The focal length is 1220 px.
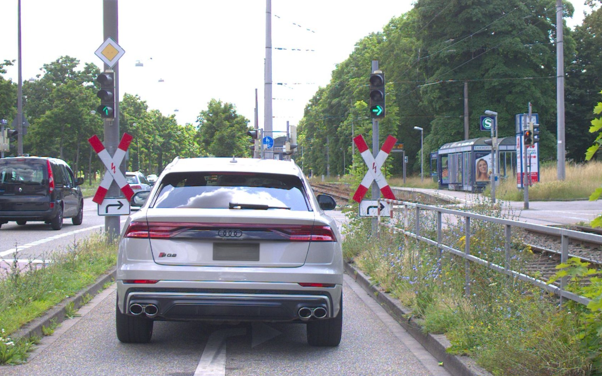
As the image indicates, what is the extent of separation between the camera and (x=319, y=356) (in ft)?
34.2

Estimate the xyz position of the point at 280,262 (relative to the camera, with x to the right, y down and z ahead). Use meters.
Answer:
(-0.16, 0.60, 9.92)

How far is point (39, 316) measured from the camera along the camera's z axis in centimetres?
1146

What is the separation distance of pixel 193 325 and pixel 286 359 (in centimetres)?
98

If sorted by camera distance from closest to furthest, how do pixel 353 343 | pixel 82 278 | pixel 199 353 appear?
pixel 199 353, pixel 353 343, pixel 82 278

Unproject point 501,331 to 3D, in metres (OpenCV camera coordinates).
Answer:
(1.25, 0.89, 7.65)

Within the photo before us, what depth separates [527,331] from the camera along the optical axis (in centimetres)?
807

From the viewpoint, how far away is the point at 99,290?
14.6 meters

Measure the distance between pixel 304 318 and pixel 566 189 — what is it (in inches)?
1702

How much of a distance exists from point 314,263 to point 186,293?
42.2 inches

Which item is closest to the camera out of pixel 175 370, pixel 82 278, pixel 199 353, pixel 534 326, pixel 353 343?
pixel 534 326

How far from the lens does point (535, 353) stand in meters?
7.76

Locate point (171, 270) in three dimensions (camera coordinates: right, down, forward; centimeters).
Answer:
(-105, 66, 992)

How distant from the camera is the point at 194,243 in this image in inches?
391

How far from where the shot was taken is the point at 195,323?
1010cm

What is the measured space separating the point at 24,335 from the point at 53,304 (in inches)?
88.5

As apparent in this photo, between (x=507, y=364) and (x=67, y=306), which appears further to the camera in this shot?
(x=67, y=306)

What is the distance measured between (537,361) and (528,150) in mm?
48174

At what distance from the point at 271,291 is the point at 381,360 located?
3.64 ft

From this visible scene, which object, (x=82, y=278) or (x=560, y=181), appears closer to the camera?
(x=82, y=278)

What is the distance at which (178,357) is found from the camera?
1014cm

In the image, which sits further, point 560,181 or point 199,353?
point 560,181

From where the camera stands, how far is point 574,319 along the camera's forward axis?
326 inches
